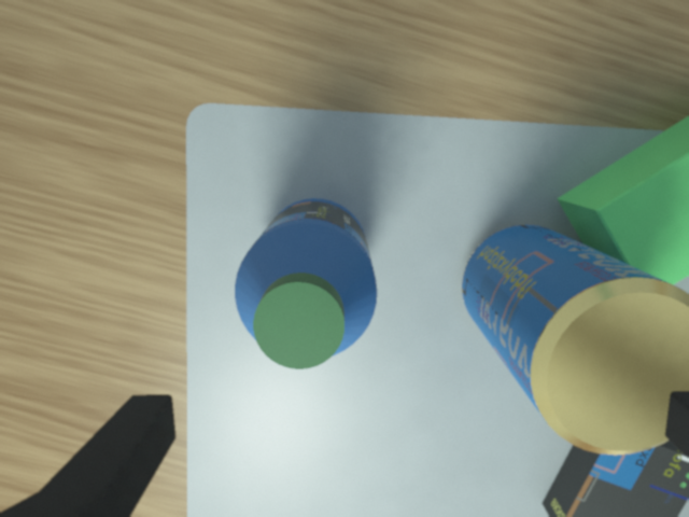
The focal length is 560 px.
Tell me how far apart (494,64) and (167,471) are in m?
0.295

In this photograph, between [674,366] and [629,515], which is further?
[629,515]

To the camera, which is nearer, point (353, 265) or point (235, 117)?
point (353, 265)

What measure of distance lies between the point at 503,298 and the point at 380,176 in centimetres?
9.9

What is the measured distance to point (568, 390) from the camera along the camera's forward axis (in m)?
0.191

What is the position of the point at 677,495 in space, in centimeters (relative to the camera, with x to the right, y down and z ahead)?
(18.4, 13.1, 30.8)

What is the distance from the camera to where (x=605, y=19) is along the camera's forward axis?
280 mm

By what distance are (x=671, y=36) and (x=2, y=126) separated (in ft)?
1.136

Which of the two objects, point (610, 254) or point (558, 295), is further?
point (610, 254)

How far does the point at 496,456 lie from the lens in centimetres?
33.2

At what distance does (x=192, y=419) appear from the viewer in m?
0.326

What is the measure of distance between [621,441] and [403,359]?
13.9cm

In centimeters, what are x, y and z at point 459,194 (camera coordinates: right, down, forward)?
(6.1, -3.4, 29.8)

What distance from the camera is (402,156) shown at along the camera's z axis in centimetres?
29.4

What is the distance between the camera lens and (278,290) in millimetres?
179

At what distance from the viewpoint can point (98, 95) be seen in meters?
0.287

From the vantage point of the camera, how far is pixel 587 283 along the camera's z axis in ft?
0.629
